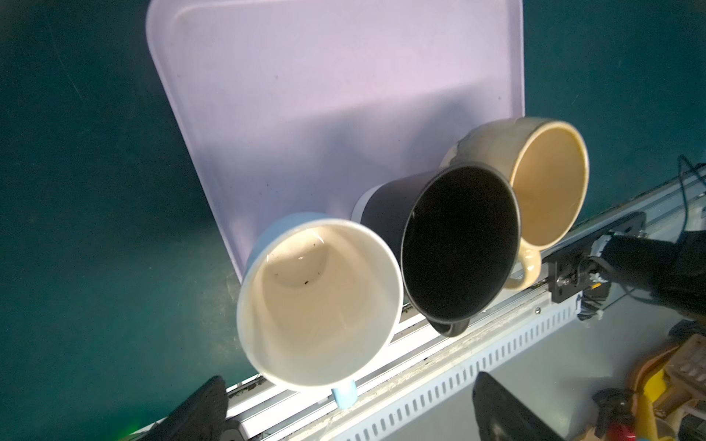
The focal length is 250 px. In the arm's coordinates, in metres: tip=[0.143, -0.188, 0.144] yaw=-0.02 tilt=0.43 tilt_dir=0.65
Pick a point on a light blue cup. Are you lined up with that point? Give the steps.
Light blue cup: pixel (302, 276)
Spot straight below the gripper: (296, 273)
Error right in the image ≈ 0.005 m
Error up in the image ≈ -0.004 m
Image right, in the arm's axes = (cos(yaw), sin(yaw)) = (cos(-0.02), sin(-0.02)) = (1.000, -0.020)
Image up, in the arm's axes = (-sin(yaw), cos(yaw)) = (0.020, 1.000)
Move = error right × image right + error up × image up = 0.005 × (1.000, -0.020) + (-0.004) × (0.020, 1.000) = (0.005, -0.004) m
New position = tip + move = (0.143, -0.188) + (0.005, -0.004) = (0.148, -0.192) m
Distance to move = √(0.005² + (-0.004)²) = 0.006 m
Lined up (within 0.02 m)? 0.006 < 0.02, so yes
